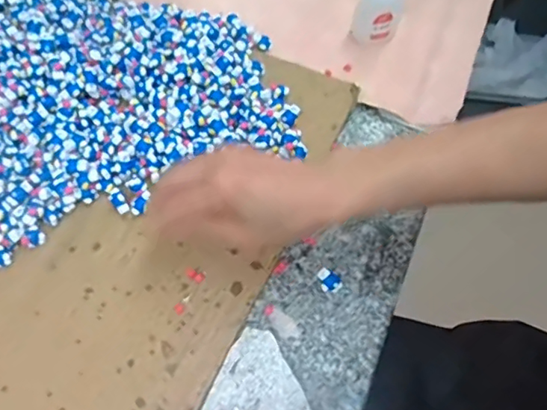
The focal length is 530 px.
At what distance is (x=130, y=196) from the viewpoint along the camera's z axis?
43.7 cm

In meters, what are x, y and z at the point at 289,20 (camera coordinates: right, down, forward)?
(0.016, -0.190, 0.550)

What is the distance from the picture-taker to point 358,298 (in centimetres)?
42.2

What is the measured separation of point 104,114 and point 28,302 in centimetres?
17.8

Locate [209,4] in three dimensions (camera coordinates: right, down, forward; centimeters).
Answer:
(-7.0, -21.5, 57.0)

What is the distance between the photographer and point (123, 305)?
40.5 centimetres

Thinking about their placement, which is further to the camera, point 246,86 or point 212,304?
point 246,86

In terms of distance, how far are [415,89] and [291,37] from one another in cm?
13.3

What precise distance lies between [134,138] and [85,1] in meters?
0.185

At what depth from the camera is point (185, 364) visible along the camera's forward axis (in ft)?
1.268

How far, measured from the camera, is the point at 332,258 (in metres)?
0.438

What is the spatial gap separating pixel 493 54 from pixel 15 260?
1.398 m

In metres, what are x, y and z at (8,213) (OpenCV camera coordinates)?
(-0.217, 0.007, 0.421)

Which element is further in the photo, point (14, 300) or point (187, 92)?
point (187, 92)

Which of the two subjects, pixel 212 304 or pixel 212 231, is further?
pixel 212 304

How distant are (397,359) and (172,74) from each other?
0.340 m

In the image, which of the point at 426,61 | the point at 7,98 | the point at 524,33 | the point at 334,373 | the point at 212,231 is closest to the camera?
the point at 212,231

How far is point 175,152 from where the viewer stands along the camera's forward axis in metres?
0.447

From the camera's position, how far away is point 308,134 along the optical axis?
47.7 centimetres

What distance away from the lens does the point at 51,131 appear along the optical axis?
0.466 m

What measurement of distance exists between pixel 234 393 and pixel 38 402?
14.2 centimetres

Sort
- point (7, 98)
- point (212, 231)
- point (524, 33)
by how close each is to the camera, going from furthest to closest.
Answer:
point (524, 33), point (7, 98), point (212, 231)

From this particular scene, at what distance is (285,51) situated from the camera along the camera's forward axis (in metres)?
0.531
